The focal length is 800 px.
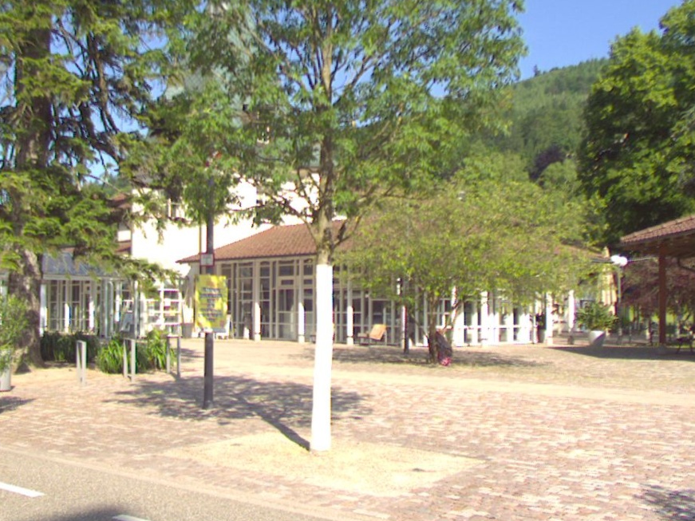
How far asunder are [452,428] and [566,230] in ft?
41.1

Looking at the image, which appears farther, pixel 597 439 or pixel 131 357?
pixel 131 357

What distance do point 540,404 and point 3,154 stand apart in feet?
45.5

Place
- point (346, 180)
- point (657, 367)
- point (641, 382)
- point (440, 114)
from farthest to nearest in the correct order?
1. point (657, 367)
2. point (641, 382)
3. point (346, 180)
4. point (440, 114)

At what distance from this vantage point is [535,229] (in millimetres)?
18581

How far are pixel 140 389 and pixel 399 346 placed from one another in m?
15.1

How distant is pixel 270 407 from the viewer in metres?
12.3

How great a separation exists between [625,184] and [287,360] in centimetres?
3673

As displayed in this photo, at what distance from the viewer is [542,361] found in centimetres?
2300

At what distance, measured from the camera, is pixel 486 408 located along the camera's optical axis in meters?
12.1

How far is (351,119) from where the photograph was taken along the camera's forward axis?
842cm

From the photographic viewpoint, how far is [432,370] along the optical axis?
62.3ft

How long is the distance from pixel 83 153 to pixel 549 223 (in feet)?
39.0

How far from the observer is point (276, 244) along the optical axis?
32.6m

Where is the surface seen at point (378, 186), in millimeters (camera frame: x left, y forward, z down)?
(-296, 8235, -730)

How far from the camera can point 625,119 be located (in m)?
56.8

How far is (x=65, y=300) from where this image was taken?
41299 mm

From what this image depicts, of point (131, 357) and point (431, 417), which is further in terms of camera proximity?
point (131, 357)

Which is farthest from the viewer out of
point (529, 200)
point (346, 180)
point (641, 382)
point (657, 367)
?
point (657, 367)

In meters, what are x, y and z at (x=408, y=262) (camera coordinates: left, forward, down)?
(-1.34, 18.55, 0.06)

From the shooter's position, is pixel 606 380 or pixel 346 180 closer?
pixel 346 180

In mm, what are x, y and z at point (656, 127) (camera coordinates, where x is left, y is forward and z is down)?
(-19768, 55166, -8362)

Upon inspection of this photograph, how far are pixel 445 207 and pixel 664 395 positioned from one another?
22.7 feet
